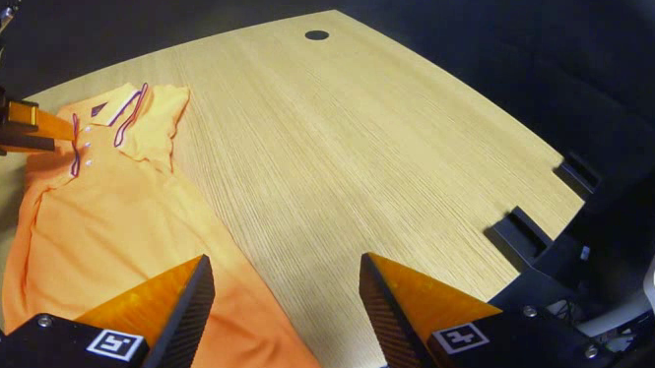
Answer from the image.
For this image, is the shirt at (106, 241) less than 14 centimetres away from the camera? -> no
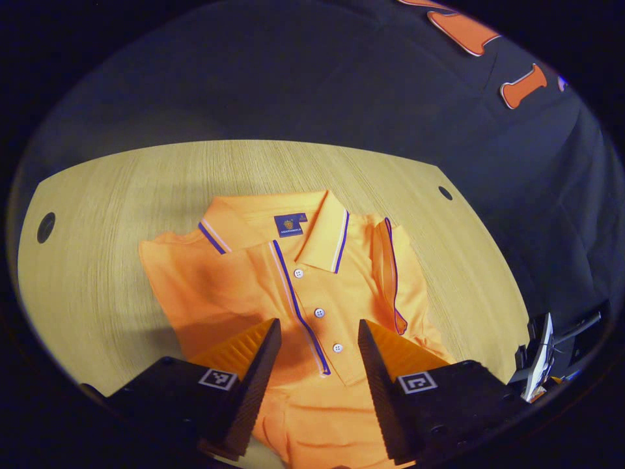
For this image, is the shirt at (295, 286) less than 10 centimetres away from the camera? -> no
